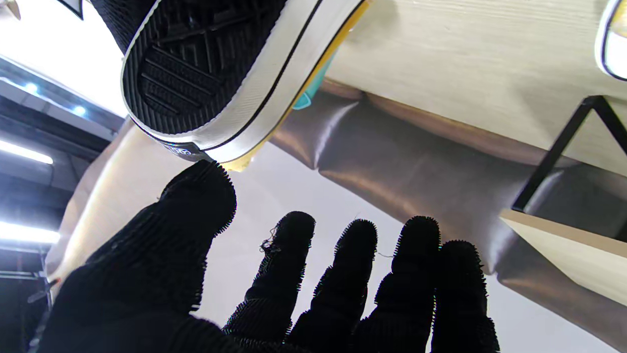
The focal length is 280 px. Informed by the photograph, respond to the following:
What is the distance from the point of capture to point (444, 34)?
0.367 m

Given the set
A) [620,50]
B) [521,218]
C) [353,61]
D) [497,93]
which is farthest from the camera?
[353,61]

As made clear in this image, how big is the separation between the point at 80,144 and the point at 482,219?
13.188 feet

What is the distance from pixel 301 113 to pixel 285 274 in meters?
0.674

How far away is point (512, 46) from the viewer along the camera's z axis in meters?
0.319

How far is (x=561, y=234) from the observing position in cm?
26.2

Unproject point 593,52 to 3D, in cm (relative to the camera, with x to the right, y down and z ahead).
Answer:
(26.2, -11.6, 26.5)

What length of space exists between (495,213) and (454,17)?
1.013ft

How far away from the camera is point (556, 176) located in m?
0.435

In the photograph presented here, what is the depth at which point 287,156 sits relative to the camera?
719mm

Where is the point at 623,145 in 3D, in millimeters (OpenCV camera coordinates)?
(364, -36, 328)

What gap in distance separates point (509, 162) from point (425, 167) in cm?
13.5

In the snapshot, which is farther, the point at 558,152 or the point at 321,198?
the point at 321,198

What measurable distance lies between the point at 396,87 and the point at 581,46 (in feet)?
1.074

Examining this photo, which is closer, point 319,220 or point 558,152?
point 558,152

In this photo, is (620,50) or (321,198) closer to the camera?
(620,50)

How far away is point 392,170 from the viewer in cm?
58.6

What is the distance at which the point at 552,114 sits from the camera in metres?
0.372

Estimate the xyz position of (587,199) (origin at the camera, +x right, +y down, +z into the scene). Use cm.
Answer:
(40.0, 3.4, 40.7)

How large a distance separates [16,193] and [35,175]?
24.4 centimetres

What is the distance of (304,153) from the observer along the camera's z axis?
2.296 ft

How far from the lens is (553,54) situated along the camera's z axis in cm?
29.5

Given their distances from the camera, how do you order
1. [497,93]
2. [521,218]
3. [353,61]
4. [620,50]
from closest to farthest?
[620,50] < [521,218] < [497,93] < [353,61]
